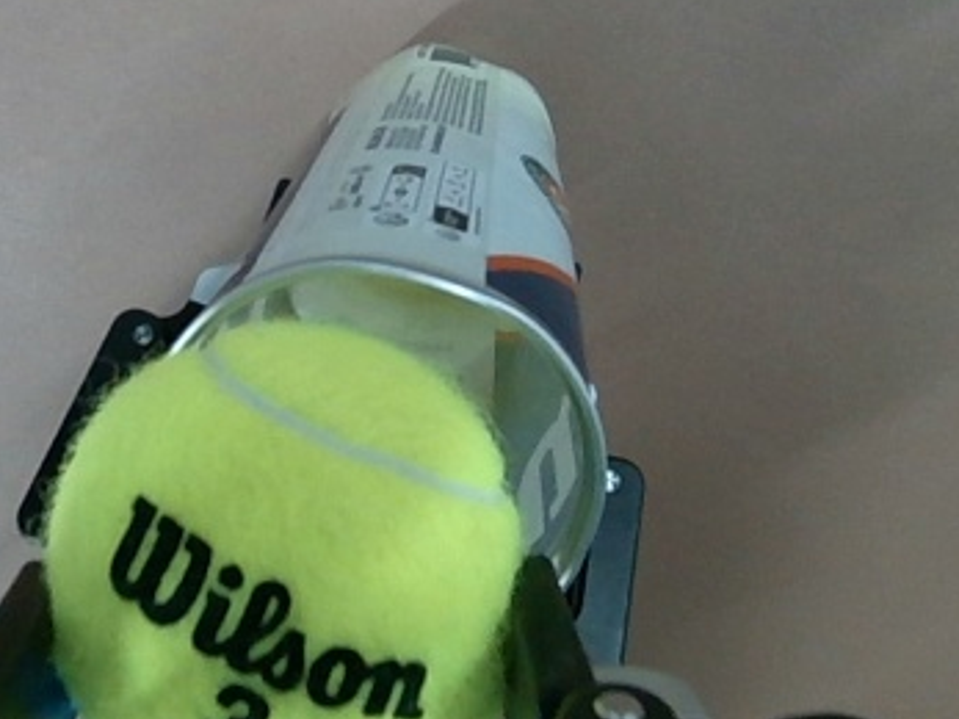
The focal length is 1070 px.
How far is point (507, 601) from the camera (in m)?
0.138
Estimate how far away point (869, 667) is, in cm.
41.7
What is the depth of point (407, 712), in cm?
12.4
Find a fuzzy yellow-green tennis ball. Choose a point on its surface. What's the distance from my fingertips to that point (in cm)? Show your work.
Where the fingertips would meet: pixel (286, 601), depth ≈ 16.4 cm
Fuzzy yellow-green tennis ball: pixel (286, 537), depth ≈ 12.4 cm
Ahead = object depth − fingertip depth = 12.4 − 16.4 = -4.0 cm
Right of the fingertips ≈ 0.3 cm
Down from the fingertips ≈ -2.2 cm
Total distance = √(ahead² + right² + down²) = √((-4.0)² + 0.3² + (-2.2)²) = 4.6 cm
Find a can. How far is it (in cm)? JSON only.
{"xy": [421, 233], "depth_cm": 18.4}
